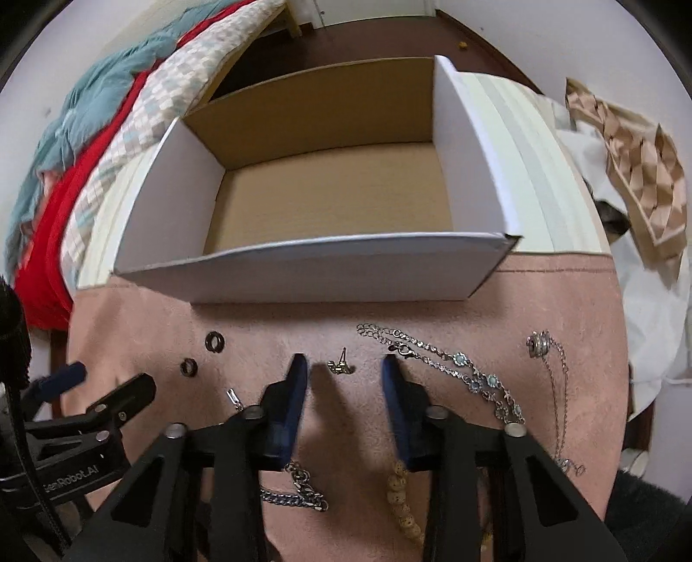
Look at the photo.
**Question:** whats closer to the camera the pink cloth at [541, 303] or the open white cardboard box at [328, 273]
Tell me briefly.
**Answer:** The open white cardboard box is nearer.

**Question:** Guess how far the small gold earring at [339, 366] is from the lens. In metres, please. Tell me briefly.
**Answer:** 0.136 m.

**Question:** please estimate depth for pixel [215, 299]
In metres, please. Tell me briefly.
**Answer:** Maybe 0.151 m.

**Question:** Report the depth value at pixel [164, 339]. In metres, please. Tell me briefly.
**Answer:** Roughly 0.166 m from the viewpoint.

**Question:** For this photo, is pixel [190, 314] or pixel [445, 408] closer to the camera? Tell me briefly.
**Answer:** That's pixel [445, 408].

